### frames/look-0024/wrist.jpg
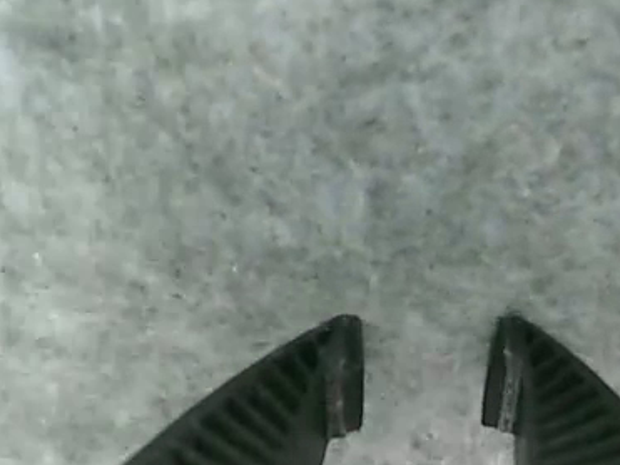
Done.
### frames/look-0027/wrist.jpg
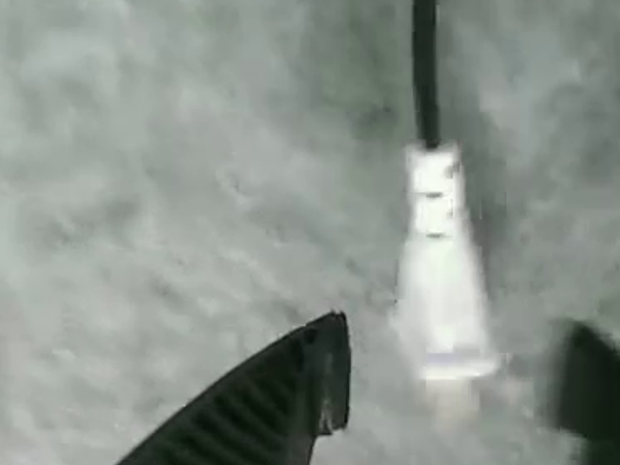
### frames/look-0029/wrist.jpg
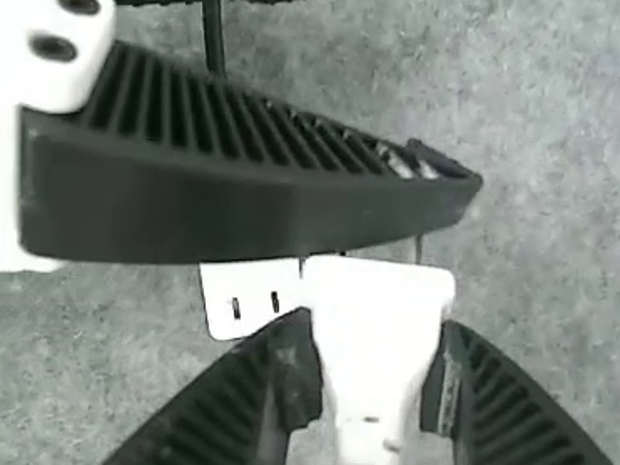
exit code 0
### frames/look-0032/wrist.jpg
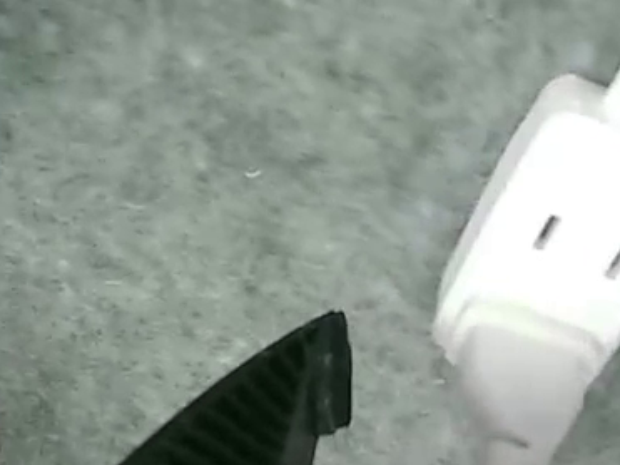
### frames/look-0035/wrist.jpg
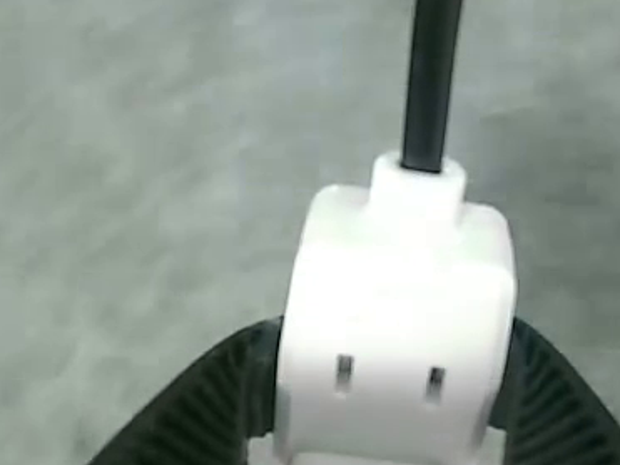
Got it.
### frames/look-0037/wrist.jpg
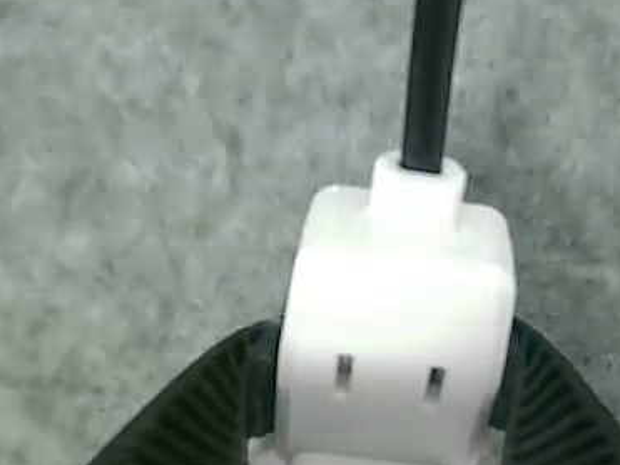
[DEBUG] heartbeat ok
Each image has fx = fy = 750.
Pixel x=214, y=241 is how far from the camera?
Approx. 12.9 centimetres
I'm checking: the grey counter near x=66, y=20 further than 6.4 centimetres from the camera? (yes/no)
Yes
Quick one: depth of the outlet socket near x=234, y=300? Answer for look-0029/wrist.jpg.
Approx. 25.6 centimetres
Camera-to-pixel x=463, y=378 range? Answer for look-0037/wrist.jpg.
Approx. 11.0 centimetres
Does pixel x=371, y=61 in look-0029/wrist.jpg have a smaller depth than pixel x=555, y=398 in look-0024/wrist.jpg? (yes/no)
No
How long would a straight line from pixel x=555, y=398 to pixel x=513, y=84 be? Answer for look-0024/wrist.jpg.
Approx. 5.9 centimetres
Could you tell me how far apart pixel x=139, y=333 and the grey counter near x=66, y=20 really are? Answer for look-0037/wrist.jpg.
Approx. 5.1 centimetres
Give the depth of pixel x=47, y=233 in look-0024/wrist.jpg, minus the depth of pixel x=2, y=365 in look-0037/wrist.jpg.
3.2 centimetres
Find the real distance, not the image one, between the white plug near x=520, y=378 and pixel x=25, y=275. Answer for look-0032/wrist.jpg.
Approx. 12.0 centimetres
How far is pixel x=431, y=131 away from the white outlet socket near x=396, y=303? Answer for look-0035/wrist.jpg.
Approx. 2.6 centimetres
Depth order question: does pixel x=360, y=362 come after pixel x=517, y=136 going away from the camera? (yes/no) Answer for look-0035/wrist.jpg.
No
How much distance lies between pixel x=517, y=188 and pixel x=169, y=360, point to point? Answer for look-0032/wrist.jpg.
Approx. 10.6 centimetres
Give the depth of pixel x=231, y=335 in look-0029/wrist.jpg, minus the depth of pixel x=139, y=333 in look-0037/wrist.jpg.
12.6 centimetres
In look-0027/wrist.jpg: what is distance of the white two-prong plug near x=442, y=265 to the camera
Approx. 14.3 centimetres
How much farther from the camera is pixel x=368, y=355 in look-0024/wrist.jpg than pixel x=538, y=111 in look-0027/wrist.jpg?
2.4 centimetres
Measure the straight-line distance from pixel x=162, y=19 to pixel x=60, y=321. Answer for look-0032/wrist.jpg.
Approx. 8.6 centimetres
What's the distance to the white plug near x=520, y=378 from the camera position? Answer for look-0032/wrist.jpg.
Approx. 11.3 centimetres
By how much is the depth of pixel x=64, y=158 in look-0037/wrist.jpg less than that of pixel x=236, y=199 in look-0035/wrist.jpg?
4.6 centimetres
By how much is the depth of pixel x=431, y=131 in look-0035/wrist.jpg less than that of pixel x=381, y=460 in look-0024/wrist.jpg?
5.7 centimetres
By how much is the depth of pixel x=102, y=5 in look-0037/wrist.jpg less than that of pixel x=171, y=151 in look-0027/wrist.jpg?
2.1 centimetres
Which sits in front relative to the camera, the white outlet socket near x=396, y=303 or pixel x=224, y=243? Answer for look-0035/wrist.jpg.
The white outlet socket near x=396, y=303
